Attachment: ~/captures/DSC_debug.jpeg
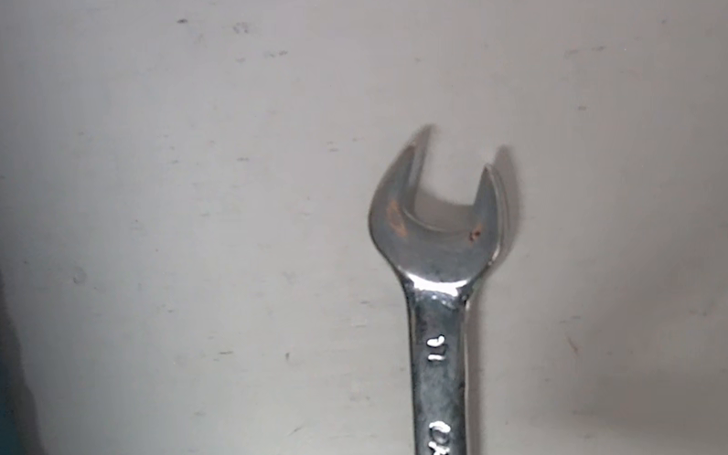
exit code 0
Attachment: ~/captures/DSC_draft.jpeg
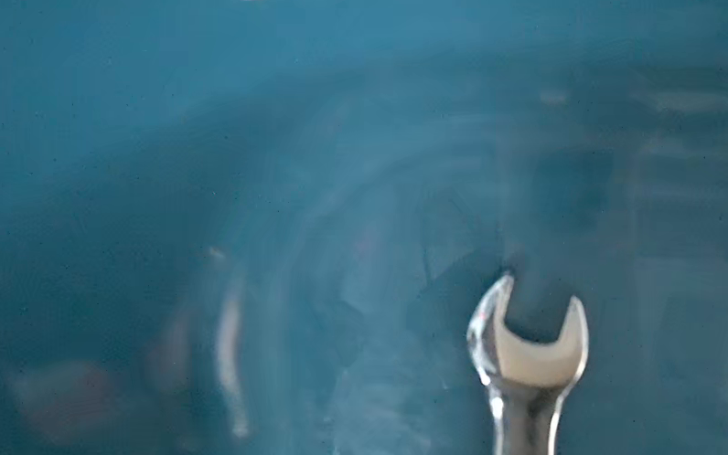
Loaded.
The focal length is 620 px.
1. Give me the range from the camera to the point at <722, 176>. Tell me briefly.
The point at <722, 176> is at a depth of 7.0 cm.
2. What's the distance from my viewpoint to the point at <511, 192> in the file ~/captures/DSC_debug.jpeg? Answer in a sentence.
The camera's distance to the point at <511, 192> in the file ~/captures/DSC_debug.jpeg comes out to 12.8 cm.
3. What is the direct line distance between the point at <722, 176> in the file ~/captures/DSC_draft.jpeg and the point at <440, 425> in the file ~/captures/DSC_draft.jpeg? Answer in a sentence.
Going straight from the point at <722, 176> in the file ~/captures/DSC_draft.jpeg to the point at <440, 425> in the file ~/captures/DSC_draft.jpeg covers 5.0 cm.
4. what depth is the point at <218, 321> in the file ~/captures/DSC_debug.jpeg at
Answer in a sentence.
The depth of the point at <218, 321> in the file ~/captures/DSC_debug.jpeg is 15.1 cm.
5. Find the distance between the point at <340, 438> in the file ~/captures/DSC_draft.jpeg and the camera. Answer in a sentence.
The point at <340, 438> in the file ~/captures/DSC_draft.jpeg is at a depth of 9.2 cm.
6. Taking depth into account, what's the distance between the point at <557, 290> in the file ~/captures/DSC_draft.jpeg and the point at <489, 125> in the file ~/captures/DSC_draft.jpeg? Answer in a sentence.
From the point at <557, 290> in the file ~/captures/DSC_draft.jpeg to the point at <489, 125> in the file ~/captures/DSC_draft.jpeg it is 2.2 cm.
